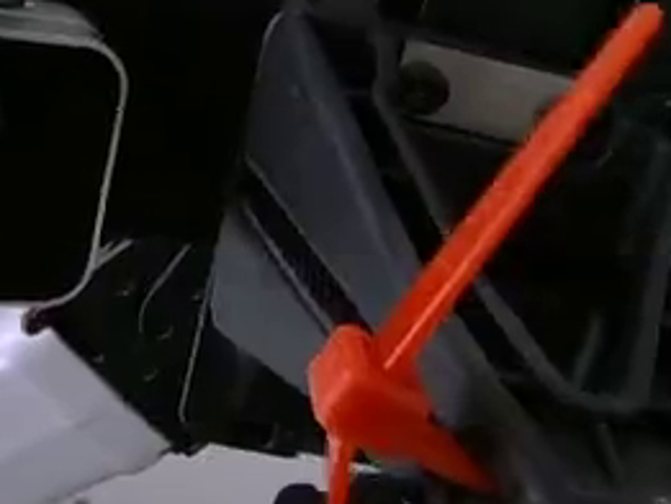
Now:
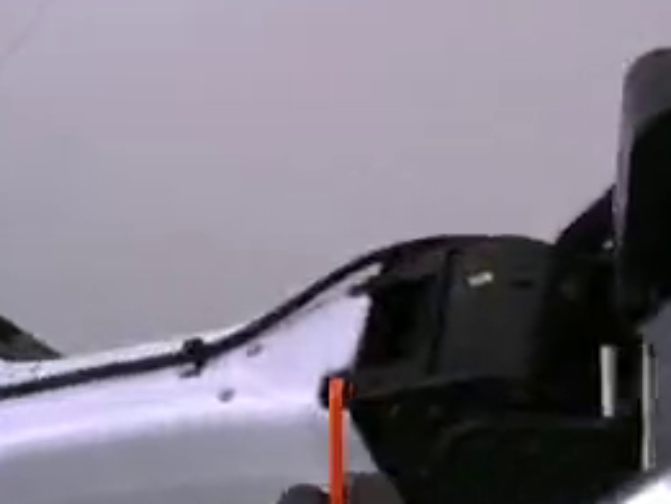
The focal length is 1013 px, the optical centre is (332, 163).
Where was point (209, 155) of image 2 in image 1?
hidden
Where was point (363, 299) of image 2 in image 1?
moved
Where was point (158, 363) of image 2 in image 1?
moved
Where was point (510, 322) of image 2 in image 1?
moved
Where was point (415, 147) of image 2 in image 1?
hidden
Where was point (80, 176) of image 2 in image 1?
out of view
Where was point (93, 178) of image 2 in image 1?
out of view
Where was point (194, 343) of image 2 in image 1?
moved
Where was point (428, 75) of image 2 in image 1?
hidden
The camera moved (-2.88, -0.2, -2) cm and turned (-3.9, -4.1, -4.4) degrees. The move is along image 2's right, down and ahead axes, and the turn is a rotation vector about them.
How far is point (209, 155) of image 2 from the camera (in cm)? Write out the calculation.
In image 1: hidden, so can't triangulate
Depth ≈ 89.0 cm
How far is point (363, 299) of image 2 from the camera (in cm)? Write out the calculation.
In image 1: it moved, so can't triangulate
Depth ≈ 32.2 cm
